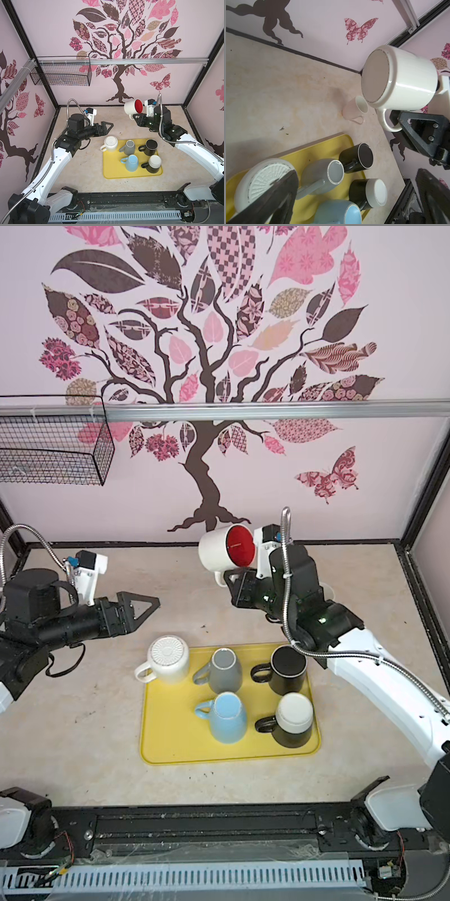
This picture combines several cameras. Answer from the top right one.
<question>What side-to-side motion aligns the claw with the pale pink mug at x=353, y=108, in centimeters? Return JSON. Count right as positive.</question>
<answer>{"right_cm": -1.2}</answer>
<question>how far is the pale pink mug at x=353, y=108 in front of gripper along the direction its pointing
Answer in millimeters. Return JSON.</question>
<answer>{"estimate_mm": 395}</answer>
